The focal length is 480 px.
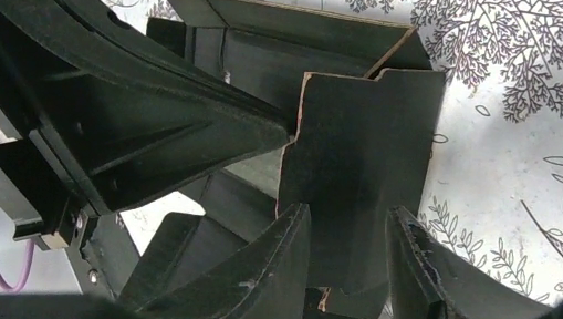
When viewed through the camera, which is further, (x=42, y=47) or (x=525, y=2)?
(x=42, y=47)

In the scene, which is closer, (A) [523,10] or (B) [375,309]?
(A) [523,10]

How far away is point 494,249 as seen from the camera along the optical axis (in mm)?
153

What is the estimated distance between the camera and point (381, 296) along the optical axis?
0.183m

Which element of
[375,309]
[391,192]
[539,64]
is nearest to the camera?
[539,64]

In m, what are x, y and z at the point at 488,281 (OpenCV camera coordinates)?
(0.037, 0.022, 0.081)

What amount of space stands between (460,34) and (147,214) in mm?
260

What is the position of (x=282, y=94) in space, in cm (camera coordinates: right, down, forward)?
(0.1, -3.0, 22.5)

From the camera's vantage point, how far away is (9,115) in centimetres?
15.9

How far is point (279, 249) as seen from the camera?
4.05 inches

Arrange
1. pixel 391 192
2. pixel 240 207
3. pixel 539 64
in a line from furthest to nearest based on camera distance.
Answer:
1. pixel 240 207
2. pixel 391 192
3. pixel 539 64

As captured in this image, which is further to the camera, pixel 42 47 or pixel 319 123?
pixel 42 47

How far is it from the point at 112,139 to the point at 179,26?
3.93 inches

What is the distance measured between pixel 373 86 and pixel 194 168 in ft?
0.322

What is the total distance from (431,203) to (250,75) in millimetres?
115

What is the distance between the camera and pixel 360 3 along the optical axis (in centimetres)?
18.4

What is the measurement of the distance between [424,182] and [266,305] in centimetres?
10.8

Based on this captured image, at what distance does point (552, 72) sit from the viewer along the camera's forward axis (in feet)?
0.433

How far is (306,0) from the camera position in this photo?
206 mm

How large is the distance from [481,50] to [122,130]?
13.6 centimetres

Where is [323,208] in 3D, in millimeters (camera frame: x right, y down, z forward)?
(14, 16, 155)

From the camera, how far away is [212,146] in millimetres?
207

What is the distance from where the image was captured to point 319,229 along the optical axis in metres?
0.157
